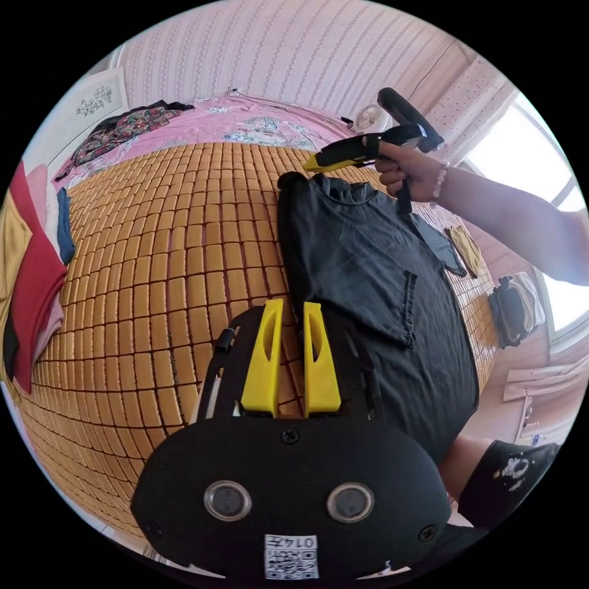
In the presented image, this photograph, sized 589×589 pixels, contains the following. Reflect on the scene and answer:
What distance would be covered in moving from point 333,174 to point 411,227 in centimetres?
30.1

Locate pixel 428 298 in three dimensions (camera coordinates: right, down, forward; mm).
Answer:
(337, -7, 364)

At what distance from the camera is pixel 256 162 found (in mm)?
367

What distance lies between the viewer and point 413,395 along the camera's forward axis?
0.821 feet

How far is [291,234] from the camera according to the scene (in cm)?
28.5

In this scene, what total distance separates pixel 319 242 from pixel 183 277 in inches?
9.27

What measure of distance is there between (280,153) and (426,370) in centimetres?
70.1

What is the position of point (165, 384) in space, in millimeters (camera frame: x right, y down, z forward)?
(-161, 103, 160)

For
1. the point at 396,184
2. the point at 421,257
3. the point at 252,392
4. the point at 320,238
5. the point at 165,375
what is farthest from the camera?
the point at 421,257

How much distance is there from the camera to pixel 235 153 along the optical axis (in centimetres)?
36.2

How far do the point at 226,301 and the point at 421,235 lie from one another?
1.935 ft

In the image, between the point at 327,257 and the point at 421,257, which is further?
the point at 421,257

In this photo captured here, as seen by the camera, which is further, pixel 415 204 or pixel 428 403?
pixel 415 204

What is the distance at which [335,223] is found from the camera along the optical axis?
0.343 m

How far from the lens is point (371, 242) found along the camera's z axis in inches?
14.19

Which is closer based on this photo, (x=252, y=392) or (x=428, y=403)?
(x=252, y=392)

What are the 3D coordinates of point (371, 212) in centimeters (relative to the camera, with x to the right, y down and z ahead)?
(20.6, -24.3, 41.1)

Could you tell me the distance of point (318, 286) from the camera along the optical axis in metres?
0.271

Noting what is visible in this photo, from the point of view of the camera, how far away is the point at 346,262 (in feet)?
1.024

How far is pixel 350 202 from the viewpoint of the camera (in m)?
0.384

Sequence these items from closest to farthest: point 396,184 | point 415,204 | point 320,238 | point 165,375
point 165,375, point 396,184, point 320,238, point 415,204

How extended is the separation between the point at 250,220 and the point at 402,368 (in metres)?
0.381

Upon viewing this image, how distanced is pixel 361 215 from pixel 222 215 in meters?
0.327
